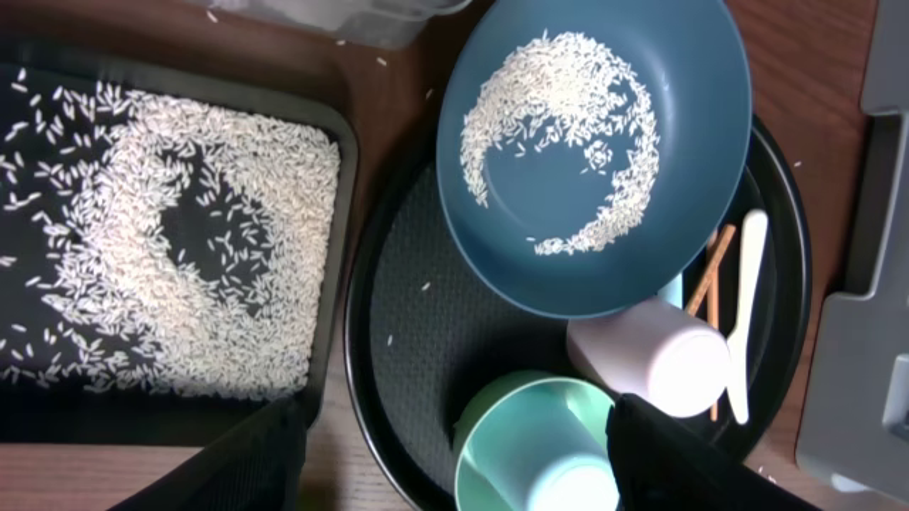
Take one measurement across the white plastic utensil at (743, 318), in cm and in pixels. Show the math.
True size ≈ 16.3 cm
Endpoints: (734, 413), (755, 211)
Apparent size = √((755 - 734)² + (413 - 211)²) = 203 px
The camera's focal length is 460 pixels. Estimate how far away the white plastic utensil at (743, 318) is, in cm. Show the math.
Distance = focal length × true size / apparent size = 460 × 16.3 / 203 = 36.9 cm
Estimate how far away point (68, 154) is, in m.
0.240
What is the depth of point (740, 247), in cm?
35.3
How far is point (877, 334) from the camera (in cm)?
35.9
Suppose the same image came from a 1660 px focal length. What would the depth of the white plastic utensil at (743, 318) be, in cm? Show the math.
Distance = focal length × true size / apparent size = 1660 × 16.3 / 203 = 133.3 cm
